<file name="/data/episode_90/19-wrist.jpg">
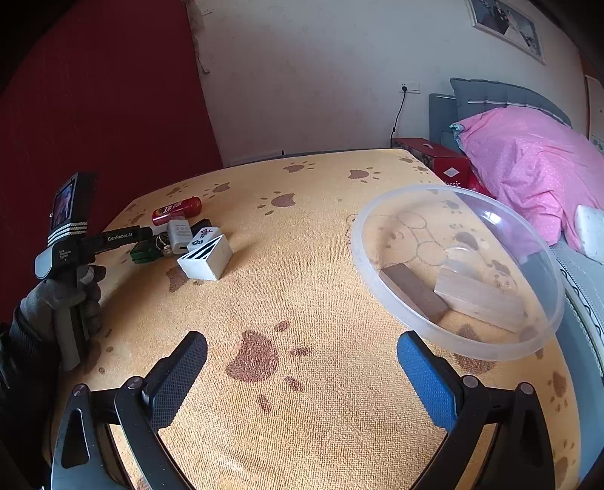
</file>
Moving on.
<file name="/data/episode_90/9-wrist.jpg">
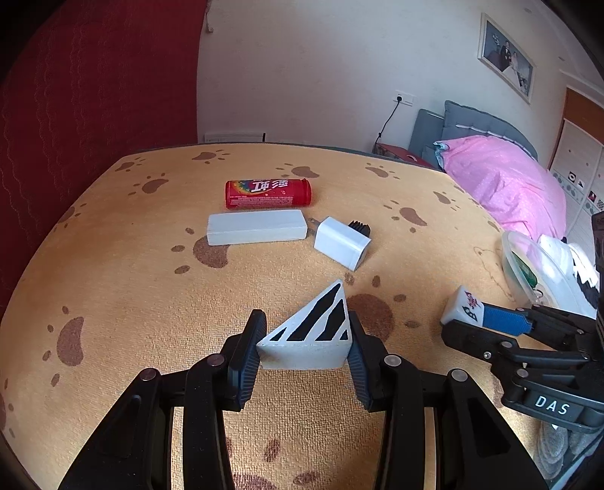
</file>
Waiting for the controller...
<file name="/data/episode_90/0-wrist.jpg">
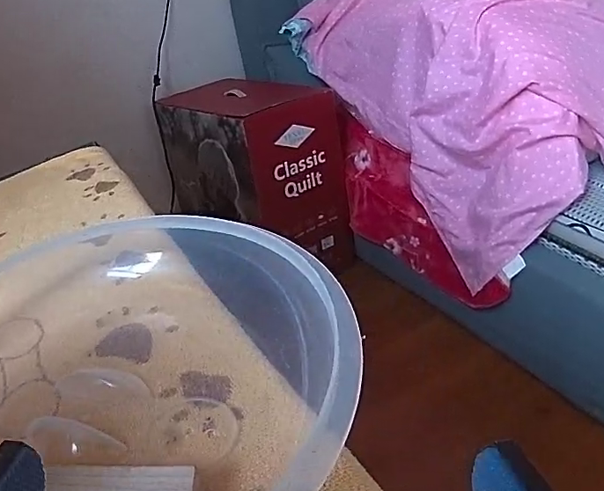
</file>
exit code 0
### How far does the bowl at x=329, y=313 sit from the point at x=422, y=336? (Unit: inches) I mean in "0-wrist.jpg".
roughly 43.9 in

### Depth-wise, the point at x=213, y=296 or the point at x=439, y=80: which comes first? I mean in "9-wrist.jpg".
Closer: the point at x=213, y=296

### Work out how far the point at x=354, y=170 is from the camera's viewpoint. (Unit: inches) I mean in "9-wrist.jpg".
About 14.4 in from the camera.

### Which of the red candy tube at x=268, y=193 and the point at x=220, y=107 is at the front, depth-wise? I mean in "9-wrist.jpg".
The red candy tube at x=268, y=193 is nearer the lens.

